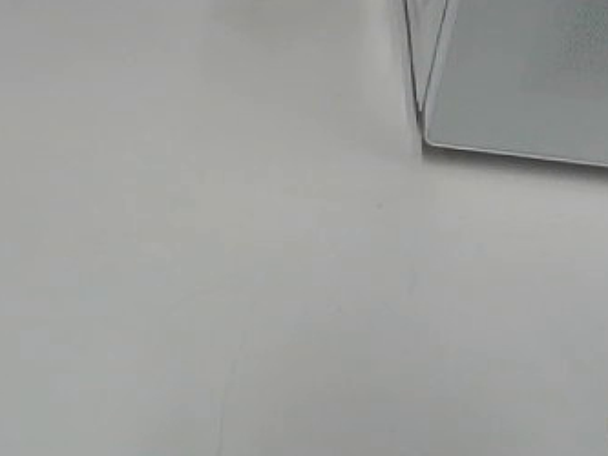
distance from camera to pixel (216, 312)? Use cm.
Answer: It's 44.0 cm away.
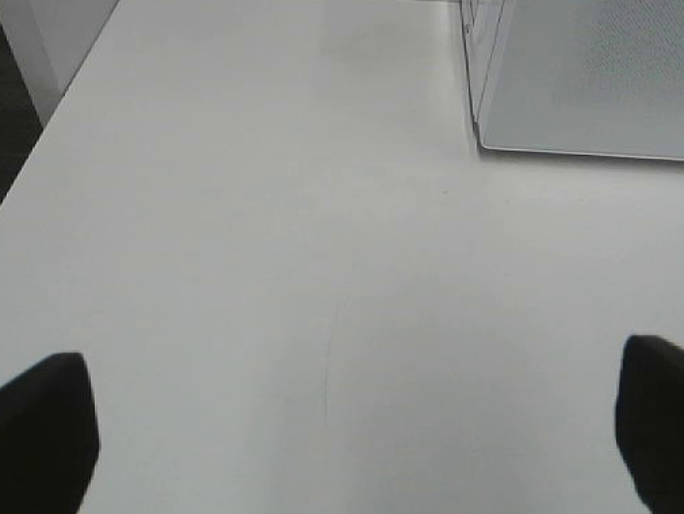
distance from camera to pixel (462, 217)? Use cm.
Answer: It's 47.5 cm away.
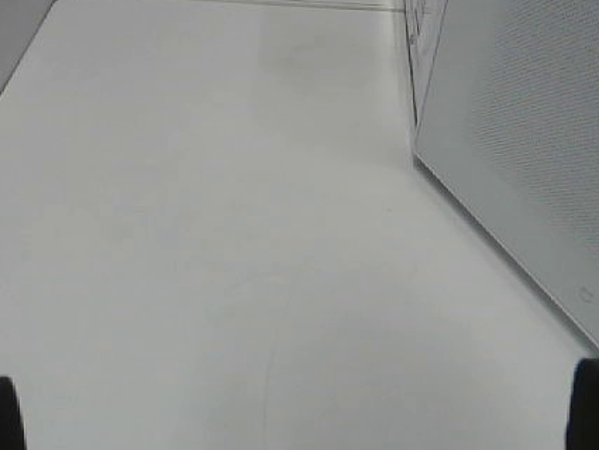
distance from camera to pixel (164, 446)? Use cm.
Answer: It's 36.9 cm away.
